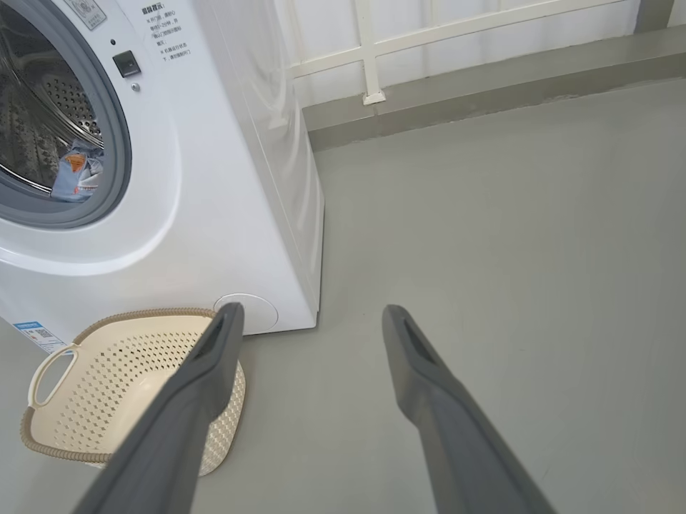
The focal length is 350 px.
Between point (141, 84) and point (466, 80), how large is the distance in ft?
3.371

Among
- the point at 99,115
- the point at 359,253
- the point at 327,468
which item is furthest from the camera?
the point at 359,253

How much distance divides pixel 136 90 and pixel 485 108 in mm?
1002

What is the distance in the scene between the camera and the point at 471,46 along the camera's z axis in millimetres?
1099

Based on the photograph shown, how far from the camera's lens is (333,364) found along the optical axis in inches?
20.29

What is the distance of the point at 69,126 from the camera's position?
2.030 ft

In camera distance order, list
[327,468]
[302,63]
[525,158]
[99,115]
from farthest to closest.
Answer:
[302,63] > [525,158] > [327,468] > [99,115]

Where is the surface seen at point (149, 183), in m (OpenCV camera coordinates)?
(-0.237, -0.091, 0.403)

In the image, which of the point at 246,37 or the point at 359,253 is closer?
the point at 246,37

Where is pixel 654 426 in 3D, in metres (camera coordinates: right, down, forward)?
(0.317, 0.174, 0.379)

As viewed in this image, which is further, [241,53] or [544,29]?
[544,29]

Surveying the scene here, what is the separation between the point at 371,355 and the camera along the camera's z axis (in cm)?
51.4

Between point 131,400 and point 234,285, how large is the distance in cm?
28.8

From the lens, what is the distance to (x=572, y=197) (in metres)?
0.695

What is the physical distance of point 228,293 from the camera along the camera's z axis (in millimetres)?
504

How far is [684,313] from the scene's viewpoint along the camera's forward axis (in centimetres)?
46.9

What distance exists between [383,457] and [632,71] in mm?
1187

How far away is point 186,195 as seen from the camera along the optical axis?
0.395 metres

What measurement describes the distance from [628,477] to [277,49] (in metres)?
0.667

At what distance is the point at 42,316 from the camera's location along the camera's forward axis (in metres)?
0.541

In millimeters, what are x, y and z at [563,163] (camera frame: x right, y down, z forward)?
(466, -198, 788)

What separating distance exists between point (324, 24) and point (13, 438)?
1.211 meters

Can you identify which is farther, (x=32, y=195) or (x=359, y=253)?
(x=359, y=253)
